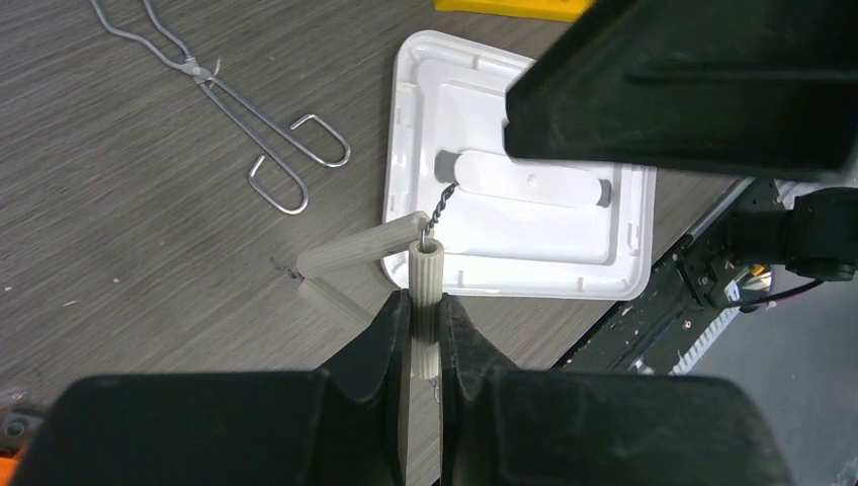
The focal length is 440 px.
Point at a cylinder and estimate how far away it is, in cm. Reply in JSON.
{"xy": [424, 262], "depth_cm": 12.4}
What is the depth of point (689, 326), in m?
0.51
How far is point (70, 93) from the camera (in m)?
0.28
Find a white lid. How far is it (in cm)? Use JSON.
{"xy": [540, 242], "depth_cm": 42.3}
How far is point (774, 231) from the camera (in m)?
0.47
